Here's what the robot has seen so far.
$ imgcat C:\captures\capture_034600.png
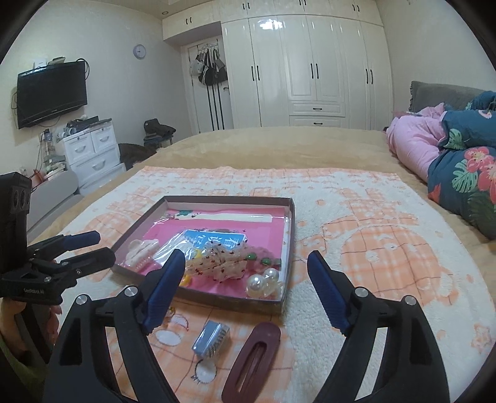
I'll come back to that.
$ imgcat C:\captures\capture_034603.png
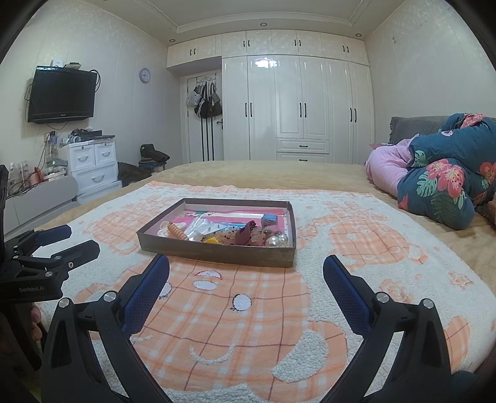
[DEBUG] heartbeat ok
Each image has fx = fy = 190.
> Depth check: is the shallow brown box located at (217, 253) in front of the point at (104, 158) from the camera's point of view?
Yes.
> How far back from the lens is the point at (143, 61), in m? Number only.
1.83
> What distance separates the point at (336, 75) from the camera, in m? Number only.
2.14
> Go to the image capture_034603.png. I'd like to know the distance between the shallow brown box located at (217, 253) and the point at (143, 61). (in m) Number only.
2.97
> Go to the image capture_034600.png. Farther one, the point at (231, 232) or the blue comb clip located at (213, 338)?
point at (231, 232)
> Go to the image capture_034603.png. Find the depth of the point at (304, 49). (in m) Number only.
2.08
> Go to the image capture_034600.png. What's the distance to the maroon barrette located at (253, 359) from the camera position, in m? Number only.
0.14
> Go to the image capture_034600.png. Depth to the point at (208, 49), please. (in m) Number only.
2.41
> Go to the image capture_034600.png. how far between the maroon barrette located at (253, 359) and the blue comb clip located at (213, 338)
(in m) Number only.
0.05
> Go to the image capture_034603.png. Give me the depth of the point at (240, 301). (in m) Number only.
0.22
